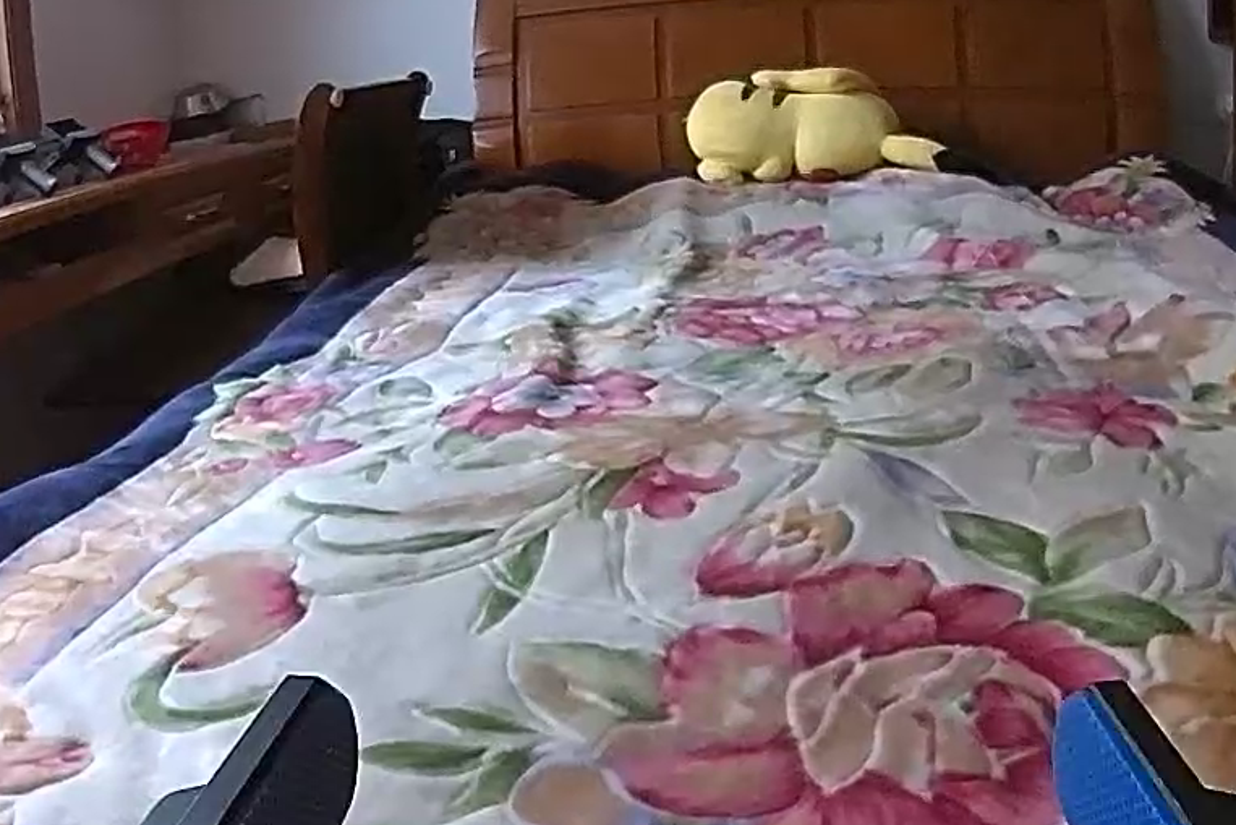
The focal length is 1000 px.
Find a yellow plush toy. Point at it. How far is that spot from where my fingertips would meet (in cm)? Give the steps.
Where the fingertips would meet: at (719, 700), depth ≈ 12.9 cm
Yellow plush toy: at (815, 120), depth ≈ 166.6 cm
Ahead = object depth - fingertip depth = 166.6 - 12.9 = 153.7 cm
Right of the fingertips ≈ 17.8 cm
Down from the fingertips ≈ -55.9 cm
Straight-line distance = √(ahead² + right² + down²) = √(153.7² + 17.8² + (-55.9)²) = 164.5 cm
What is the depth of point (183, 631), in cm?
41.3
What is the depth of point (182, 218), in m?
1.68
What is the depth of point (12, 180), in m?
1.42
